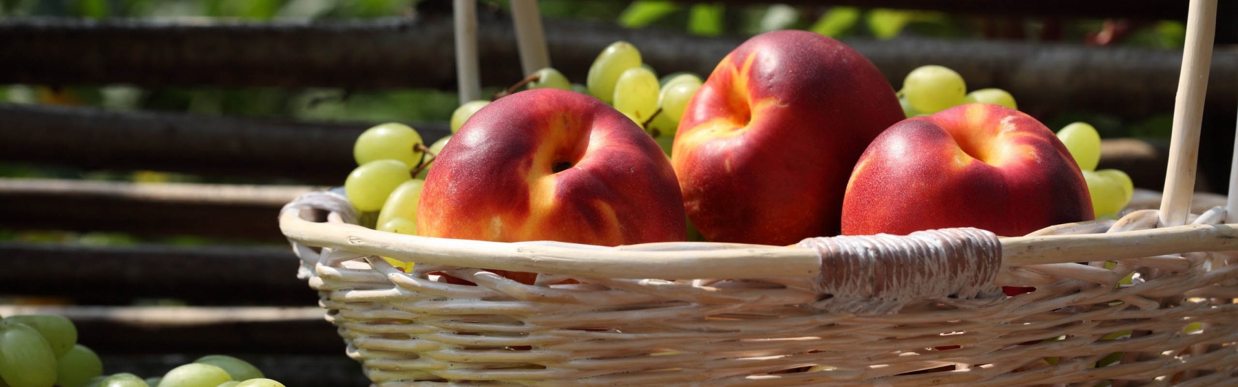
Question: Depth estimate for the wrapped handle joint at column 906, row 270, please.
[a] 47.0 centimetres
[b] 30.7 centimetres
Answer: b

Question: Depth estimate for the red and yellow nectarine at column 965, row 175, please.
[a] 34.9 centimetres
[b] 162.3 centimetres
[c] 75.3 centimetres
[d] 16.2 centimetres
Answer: a

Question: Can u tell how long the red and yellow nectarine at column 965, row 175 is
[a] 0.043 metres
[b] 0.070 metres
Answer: b

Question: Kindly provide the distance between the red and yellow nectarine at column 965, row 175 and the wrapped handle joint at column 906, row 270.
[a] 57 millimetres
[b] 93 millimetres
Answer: a

